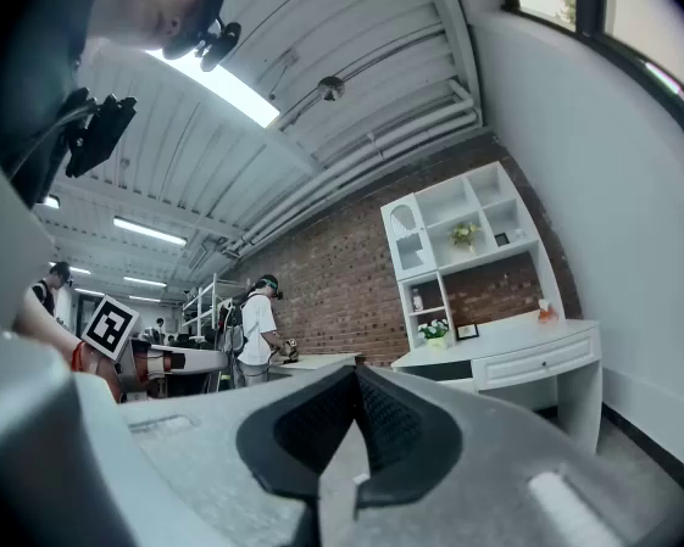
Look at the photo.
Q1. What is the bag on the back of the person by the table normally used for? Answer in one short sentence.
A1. It is used for carrying belongings on the back.

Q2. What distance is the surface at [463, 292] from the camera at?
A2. about 1.3 m

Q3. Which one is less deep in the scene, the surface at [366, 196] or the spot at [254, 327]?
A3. the spot at [254, 327]

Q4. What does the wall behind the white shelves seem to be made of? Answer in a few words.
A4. Reddish-brown bricks

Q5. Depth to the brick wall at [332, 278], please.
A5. about 2.1 m

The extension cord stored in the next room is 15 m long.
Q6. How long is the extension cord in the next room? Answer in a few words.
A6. 15 m

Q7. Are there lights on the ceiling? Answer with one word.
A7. Yes

